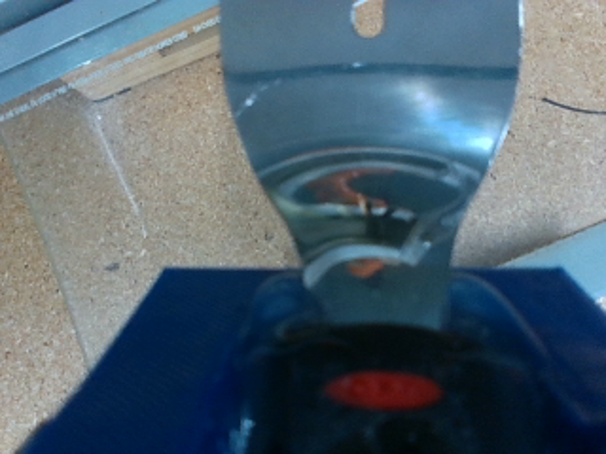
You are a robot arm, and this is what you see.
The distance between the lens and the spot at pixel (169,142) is 11.2 inches.
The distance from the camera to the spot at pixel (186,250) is 10.9 inches.
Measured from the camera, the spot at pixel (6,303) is 11.2 inches away.
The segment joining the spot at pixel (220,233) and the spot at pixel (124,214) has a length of 1.9 inches.
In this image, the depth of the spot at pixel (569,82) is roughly 10.4 inches.
